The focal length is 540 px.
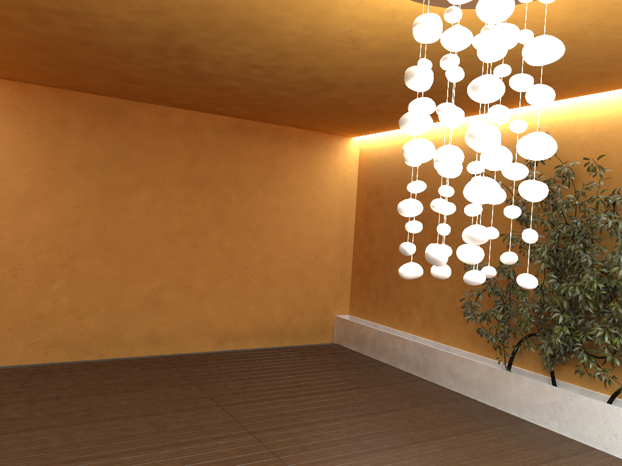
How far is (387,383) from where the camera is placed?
5919 mm

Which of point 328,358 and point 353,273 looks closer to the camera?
point 328,358

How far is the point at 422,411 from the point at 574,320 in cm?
160

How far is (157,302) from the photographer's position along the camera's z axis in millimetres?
6489

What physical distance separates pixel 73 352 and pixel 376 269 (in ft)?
12.8

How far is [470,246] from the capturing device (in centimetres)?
250

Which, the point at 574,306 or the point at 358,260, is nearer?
the point at 574,306

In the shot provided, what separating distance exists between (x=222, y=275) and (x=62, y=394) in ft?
8.08

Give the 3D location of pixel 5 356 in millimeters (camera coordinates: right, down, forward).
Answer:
(-3232, 1306, 5693)

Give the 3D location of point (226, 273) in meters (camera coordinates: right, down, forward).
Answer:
(-1.08, 0.52, 6.93)

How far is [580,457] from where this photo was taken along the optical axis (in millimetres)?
4230

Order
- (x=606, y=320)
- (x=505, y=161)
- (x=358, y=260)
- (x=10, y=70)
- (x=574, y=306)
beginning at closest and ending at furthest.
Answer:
1. (x=505, y=161)
2. (x=606, y=320)
3. (x=574, y=306)
4. (x=10, y=70)
5. (x=358, y=260)

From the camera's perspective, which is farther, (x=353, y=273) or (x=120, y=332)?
(x=353, y=273)

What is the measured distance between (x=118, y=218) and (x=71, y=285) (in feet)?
2.96

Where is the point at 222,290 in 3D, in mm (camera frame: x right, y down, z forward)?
(-1135, 737, 6916)

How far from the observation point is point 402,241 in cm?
700

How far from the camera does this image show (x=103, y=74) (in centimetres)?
513

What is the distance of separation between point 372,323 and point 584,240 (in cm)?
345

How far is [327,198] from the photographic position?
25.1ft

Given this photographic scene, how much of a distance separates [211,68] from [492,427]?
13.1ft

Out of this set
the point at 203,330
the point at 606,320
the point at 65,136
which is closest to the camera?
the point at 606,320

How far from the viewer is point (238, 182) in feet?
22.8

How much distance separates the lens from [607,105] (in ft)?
15.5
